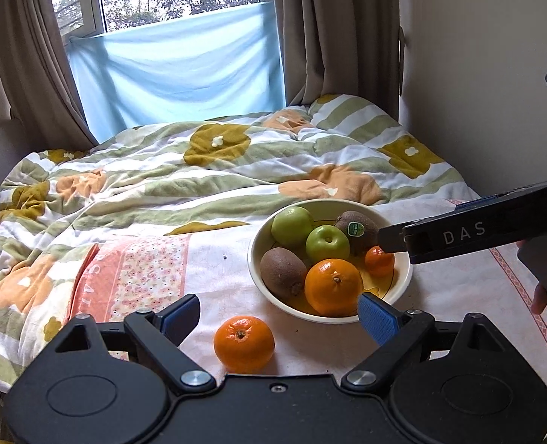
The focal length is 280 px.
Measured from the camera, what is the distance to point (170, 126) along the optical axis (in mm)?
1106

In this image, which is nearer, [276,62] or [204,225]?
[204,225]

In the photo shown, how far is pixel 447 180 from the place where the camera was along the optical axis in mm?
705

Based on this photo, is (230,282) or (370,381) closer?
(370,381)

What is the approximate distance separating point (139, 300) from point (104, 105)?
147.9 cm

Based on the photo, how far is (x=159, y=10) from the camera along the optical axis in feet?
3.51

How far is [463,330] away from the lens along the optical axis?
7.5 cm

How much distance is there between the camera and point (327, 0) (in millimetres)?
918

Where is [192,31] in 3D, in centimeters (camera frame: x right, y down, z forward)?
(-41.9, -99.4, 116.7)

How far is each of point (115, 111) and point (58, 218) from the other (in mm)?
822

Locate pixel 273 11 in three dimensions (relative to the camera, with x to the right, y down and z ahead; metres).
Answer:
(-0.006, -1.082, 1.146)

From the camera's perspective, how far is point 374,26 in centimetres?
106.7

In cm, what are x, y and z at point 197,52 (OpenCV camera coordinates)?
(-40.4, -89.7, 124.8)

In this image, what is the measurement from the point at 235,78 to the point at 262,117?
35.6 cm

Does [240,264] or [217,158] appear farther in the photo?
[217,158]

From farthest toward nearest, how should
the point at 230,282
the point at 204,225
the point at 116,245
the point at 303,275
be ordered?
1. the point at 204,225
2. the point at 116,245
3. the point at 230,282
4. the point at 303,275

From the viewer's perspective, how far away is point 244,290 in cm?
33.6

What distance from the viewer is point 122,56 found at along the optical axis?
116.2 centimetres

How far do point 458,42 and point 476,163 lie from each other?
0.50 m

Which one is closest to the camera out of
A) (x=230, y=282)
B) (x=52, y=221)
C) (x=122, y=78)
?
(x=230, y=282)

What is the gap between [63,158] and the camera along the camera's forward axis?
1121 mm

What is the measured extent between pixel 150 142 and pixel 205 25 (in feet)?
2.28

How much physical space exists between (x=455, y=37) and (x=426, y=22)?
214 millimetres
